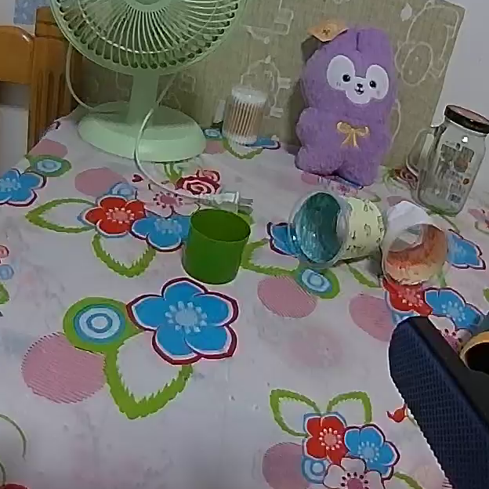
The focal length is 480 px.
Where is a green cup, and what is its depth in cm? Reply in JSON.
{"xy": [218, 244], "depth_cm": 38.6}
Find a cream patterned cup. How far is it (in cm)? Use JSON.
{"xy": [339, 237], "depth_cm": 43.4}
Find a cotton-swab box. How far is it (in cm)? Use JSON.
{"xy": [247, 114], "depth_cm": 69.0}
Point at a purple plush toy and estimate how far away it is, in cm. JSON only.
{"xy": [343, 114], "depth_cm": 62.3}
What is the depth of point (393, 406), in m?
0.299
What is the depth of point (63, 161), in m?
0.558
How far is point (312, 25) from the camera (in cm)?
67.6
